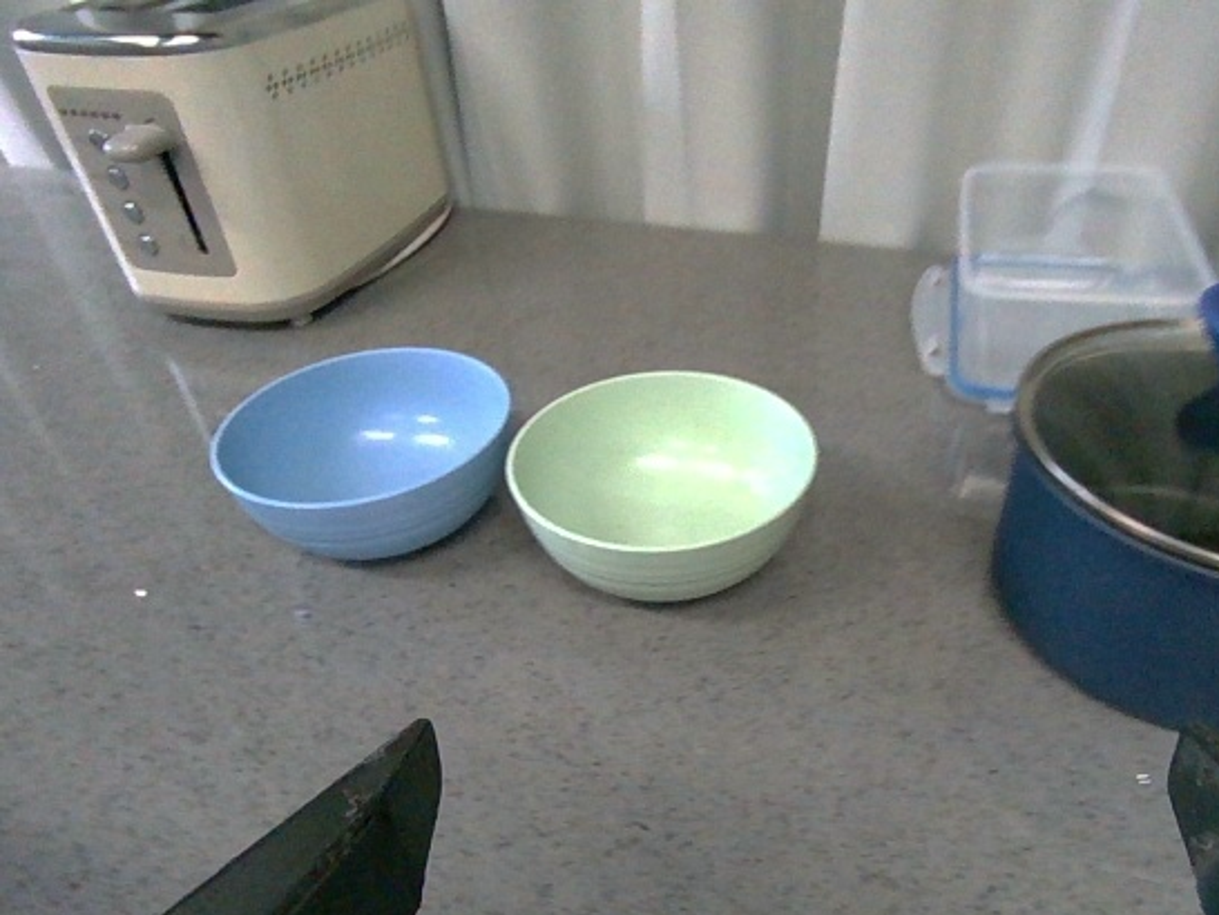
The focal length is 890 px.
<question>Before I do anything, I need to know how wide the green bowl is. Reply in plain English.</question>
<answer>Around 12.5 centimetres, I'd say.</answer>
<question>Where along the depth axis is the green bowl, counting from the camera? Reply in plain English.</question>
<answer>I'd say 43.5 centimetres.</answer>
